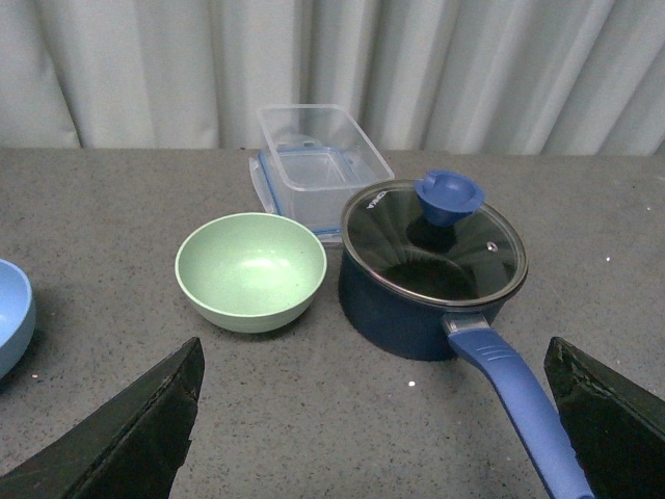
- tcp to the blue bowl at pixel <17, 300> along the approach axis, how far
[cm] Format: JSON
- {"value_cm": 20.4}
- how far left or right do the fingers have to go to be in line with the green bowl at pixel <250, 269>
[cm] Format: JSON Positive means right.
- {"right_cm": -9.3}
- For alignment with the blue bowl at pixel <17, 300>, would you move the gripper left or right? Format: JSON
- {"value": "left"}
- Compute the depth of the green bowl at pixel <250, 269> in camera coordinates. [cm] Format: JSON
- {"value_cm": 42.5}
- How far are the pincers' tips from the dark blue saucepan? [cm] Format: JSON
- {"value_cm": 28.5}
